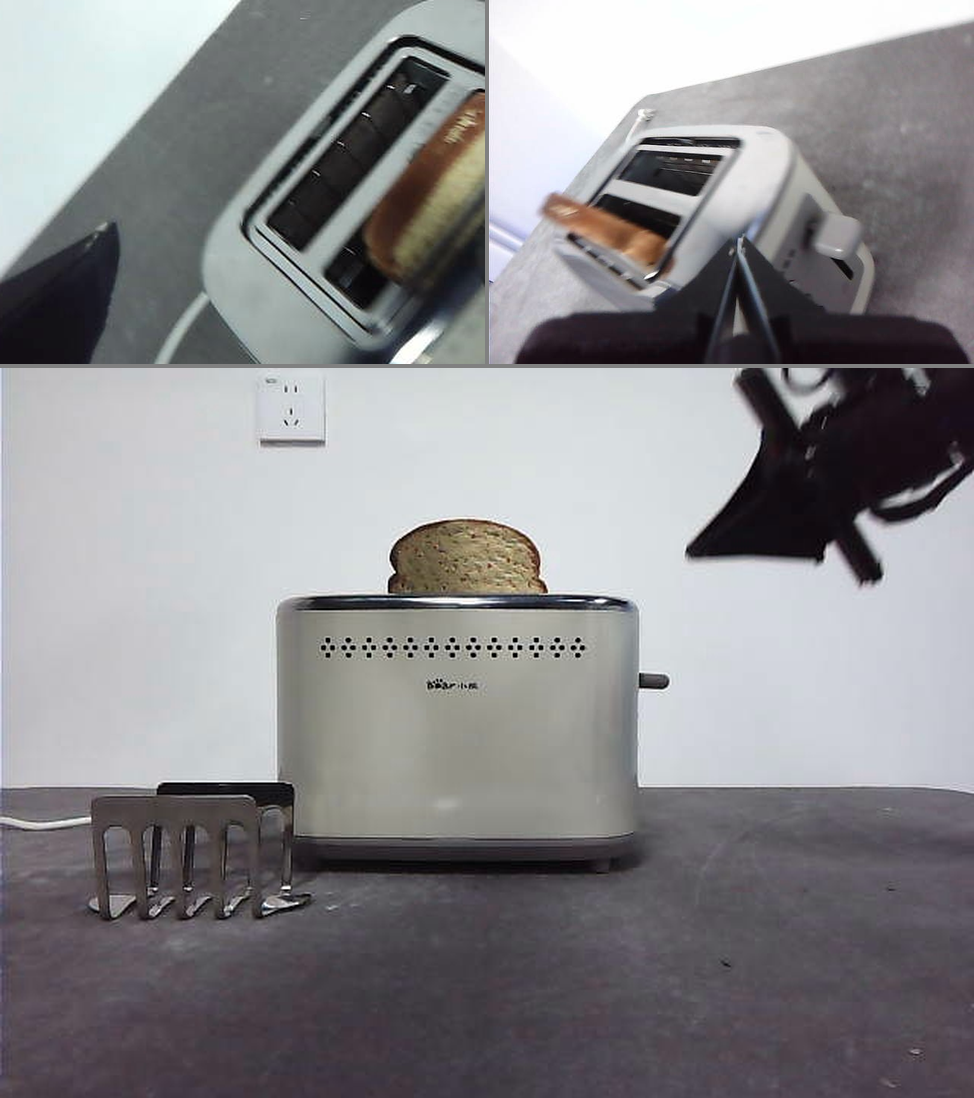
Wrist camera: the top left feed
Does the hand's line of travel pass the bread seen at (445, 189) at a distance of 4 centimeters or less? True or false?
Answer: false
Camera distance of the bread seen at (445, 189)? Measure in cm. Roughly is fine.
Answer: about 28 centimeters
